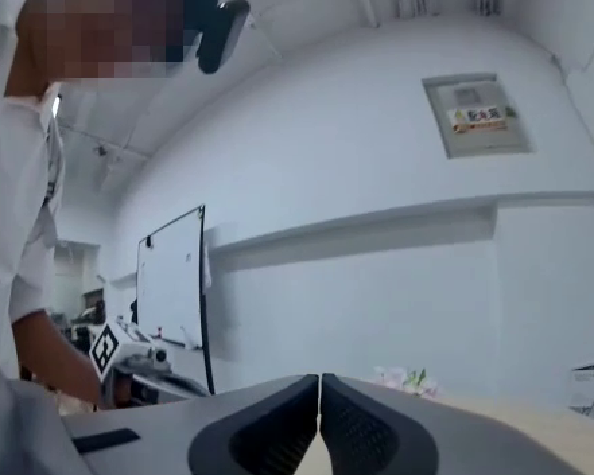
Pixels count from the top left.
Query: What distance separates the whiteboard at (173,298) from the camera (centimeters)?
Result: The depth is 133.0 cm.
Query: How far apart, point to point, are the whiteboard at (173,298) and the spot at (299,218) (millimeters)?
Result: 1074 mm
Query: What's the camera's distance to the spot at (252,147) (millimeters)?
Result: It's roughly 1410 mm from the lens.
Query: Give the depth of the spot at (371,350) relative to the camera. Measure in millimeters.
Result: I'd say 880 mm.
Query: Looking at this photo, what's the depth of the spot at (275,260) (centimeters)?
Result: Somewhere near 129.4 cm.
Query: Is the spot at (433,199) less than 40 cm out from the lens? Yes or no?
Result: No
